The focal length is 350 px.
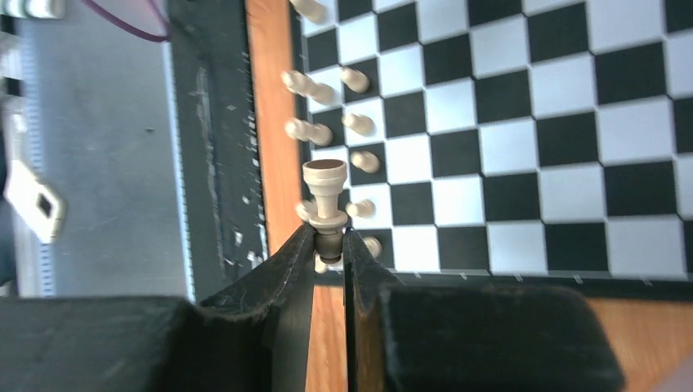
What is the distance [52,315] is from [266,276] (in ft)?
0.200

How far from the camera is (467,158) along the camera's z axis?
0.849 ft

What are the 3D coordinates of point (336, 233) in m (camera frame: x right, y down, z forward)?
(-0.003, 0.015, 0.138)

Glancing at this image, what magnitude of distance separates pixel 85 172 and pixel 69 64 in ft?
0.566

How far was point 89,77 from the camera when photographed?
1.701ft

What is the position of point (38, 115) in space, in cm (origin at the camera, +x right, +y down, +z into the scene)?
(-51.5, -13.3, 58.8)

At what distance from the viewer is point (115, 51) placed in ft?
1.598

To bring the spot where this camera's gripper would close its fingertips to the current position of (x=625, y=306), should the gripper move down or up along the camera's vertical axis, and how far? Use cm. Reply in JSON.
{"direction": "down", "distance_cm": 5.8}

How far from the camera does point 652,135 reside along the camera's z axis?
8.25 inches

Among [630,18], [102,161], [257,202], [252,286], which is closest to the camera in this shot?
[252,286]

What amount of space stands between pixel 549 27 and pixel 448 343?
26.9 centimetres

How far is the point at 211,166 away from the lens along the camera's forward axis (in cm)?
40.6

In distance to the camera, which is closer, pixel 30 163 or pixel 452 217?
pixel 452 217

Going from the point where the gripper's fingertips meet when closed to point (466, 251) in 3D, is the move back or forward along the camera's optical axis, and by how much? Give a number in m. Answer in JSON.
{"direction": "forward", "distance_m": 0.112}

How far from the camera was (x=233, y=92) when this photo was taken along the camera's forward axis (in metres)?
0.391

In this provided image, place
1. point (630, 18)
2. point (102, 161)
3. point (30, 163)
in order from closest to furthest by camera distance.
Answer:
point (630, 18) < point (102, 161) < point (30, 163)

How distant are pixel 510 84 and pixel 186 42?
14.50 inches

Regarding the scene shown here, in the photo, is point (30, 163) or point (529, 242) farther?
point (30, 163)

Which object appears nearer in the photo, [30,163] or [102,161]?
[102,161]

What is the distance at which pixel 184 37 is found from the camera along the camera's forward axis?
0.422 metres

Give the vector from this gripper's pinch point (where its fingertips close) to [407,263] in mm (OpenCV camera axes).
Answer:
(58, 38, 133)

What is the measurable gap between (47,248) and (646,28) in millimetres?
800

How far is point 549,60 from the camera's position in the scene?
0.233 meters

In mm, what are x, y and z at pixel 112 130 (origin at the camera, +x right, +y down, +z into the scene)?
(-328, -91, 494)

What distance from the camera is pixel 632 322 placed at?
0.233m

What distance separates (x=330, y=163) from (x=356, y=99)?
0.587 feet

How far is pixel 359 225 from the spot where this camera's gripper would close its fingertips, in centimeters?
15.3
